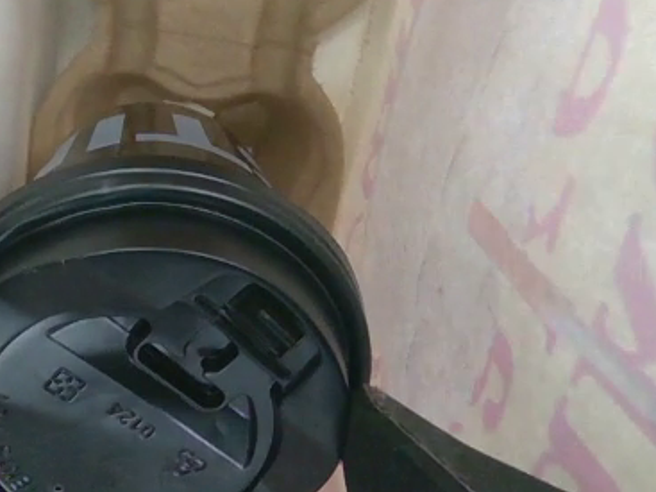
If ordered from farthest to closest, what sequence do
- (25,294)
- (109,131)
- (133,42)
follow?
1. (133,42)
2. (109,131)
3. (25,294)

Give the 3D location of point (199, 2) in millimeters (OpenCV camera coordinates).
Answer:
(-41, -76, 243)

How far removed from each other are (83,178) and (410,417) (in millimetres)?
67

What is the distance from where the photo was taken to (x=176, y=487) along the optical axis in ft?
0.45

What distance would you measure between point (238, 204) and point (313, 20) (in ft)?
0.44

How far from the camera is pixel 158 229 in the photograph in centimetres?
12.7

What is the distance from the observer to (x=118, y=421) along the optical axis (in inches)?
5.17

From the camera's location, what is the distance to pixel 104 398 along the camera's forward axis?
0.425 ft

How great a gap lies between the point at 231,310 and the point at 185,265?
1.1cm

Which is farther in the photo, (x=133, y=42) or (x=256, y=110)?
(x=256, y=110)

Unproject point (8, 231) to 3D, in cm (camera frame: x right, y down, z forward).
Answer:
(-5.5, -0.3, 12.6)

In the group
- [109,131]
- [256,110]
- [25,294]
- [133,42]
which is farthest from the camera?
[256,110]

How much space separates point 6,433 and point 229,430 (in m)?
0.04

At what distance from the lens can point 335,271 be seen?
142 mm

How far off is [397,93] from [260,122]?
0.156 ft

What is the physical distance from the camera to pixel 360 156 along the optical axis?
0.27 meters

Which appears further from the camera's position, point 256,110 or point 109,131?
point 256,110

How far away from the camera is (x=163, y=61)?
0.25 metres

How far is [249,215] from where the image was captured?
136mm

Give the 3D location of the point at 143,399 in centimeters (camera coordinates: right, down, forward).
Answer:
(-3.2, 2.7, 13.1)

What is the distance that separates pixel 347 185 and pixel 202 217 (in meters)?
0.15

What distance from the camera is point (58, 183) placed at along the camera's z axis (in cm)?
13.0
